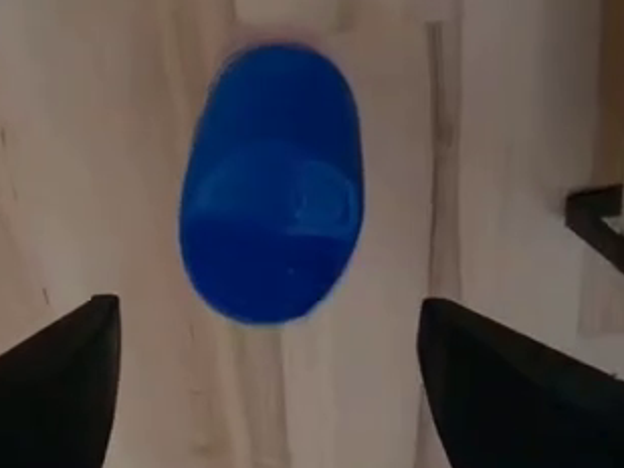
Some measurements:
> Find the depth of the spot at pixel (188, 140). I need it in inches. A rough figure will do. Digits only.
9
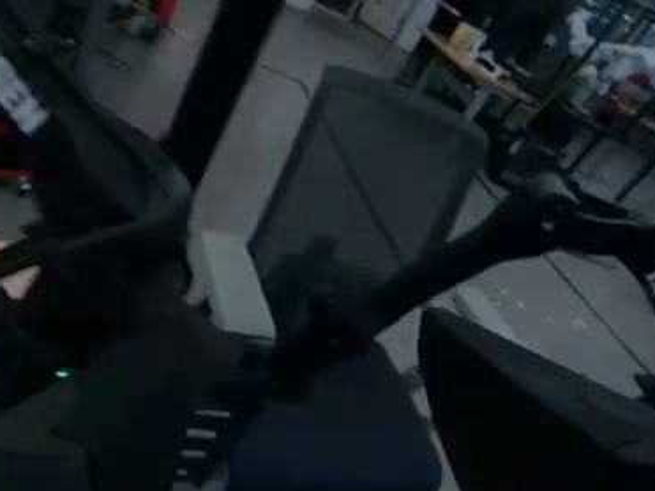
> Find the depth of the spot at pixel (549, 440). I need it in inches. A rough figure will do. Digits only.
3
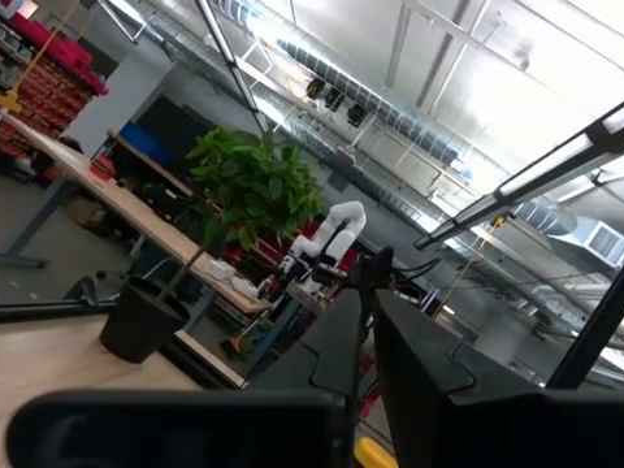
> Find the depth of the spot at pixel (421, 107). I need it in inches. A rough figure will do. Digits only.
152
